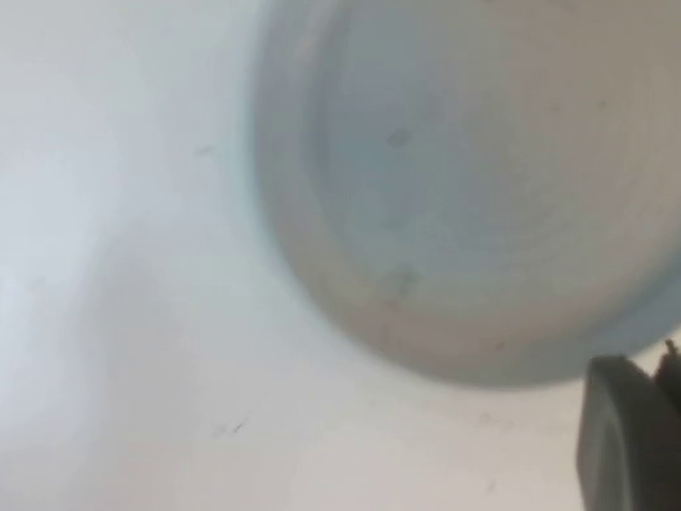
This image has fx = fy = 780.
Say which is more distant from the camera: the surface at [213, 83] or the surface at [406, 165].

the surface at [213, 83]

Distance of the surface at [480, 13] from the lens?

11.2 inches

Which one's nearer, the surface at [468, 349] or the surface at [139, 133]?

the surface at [468, 349]

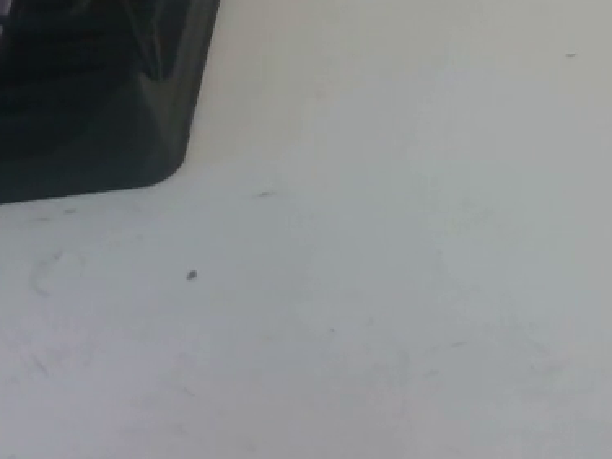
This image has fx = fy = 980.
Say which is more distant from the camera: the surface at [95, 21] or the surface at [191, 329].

the surface at [95, 21]

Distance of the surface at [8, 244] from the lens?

15.4 inches

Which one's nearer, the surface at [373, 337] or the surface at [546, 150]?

the surface at [373, 337]

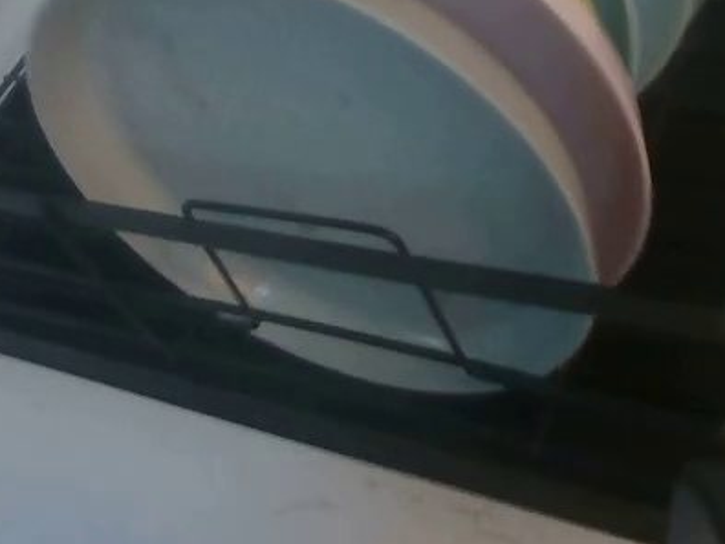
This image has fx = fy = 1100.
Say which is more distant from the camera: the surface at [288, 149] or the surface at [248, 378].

the surface at [248, 378]

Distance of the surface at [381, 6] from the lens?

10.9 inches

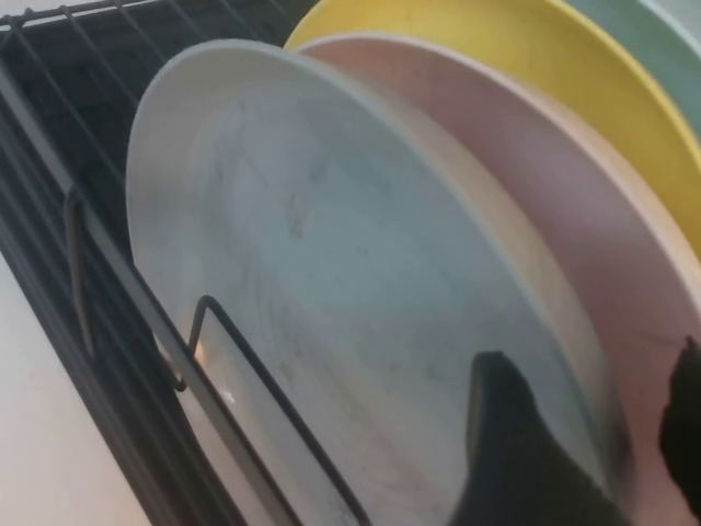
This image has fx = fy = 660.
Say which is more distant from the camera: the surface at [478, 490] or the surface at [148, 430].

the surface at [148, 430]

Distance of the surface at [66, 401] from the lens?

11.0 inches

